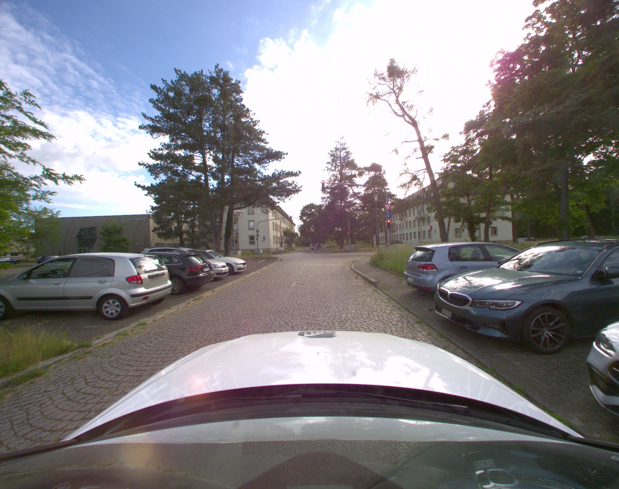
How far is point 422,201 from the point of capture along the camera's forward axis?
21.7 m

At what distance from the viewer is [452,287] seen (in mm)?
4005

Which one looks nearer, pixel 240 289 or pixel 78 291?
pixel 78 291

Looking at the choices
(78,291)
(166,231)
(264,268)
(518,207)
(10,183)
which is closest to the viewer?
(78,291)

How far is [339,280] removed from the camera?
32.4 ft

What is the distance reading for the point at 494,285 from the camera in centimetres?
362

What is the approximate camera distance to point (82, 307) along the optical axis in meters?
5.27

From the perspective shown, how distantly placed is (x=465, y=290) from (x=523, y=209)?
24.2m

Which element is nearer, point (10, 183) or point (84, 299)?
point (84, 299)

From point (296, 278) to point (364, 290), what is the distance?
411cm

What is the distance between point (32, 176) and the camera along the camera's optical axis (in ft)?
22.2

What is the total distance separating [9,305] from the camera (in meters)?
5.14

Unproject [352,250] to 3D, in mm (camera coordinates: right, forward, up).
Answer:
(7078, 42129, -1362)

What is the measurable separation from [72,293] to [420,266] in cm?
839

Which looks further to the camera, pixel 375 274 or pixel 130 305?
pixel 375 274

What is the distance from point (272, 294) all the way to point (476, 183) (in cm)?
2898

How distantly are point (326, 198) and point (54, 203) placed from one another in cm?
4467

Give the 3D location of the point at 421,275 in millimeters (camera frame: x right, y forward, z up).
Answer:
(2858, 6135, -849)

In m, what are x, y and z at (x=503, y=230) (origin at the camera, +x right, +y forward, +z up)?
(44.00, 53.64, 2.92)

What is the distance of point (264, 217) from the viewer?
5441cm

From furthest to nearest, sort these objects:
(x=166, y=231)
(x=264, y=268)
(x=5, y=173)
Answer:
(x=166, y=231), (x=264, y=268), (x=5, y=173)

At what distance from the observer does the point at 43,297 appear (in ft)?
17.1

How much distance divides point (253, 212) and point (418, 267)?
5796cm
